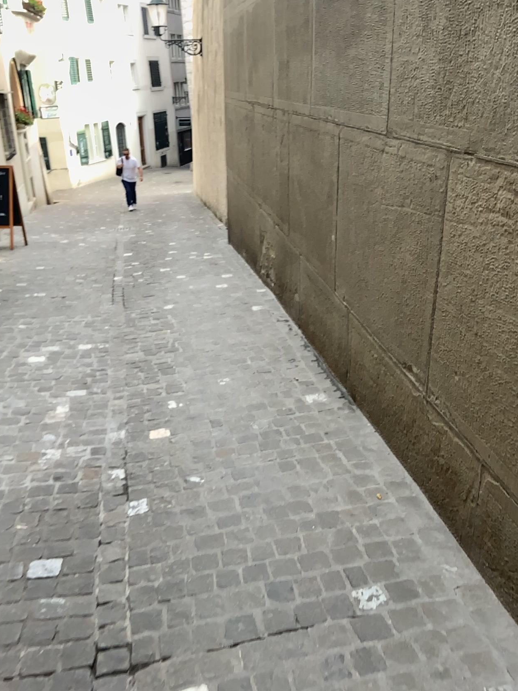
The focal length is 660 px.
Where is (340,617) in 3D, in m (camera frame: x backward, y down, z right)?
(-2.01, 0.81, 0.25)

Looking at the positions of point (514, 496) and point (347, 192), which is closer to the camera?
point (514, 496)

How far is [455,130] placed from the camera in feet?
6.81

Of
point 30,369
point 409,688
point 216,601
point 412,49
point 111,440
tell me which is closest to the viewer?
point 409,688

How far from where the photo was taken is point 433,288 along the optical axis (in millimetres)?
2324

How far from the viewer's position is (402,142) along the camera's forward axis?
2512 mm

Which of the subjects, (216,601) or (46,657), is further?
(216,601)

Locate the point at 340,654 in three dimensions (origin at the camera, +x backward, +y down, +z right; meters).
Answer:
(-1.88, 0.86, 0.23)

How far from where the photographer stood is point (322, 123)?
3630mm

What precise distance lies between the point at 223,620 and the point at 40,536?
2.86 ft

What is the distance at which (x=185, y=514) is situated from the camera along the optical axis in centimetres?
260

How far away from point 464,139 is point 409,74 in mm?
522

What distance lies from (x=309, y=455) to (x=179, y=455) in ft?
1.98

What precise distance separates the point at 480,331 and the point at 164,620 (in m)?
1.31

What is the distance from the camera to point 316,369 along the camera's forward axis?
4002mm

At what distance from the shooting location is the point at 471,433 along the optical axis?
6.92 feet

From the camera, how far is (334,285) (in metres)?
3.61

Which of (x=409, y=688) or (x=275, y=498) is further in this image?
(x=275, y=498)

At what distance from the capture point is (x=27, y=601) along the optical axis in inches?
85.7

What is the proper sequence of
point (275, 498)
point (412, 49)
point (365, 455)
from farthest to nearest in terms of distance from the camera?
point (365, 455) → point (275, 498) → point (412, 49)

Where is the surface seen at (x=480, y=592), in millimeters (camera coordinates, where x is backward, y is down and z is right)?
(-2071, 762, 684)

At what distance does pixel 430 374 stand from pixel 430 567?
660mm

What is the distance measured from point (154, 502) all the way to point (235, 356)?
171cm
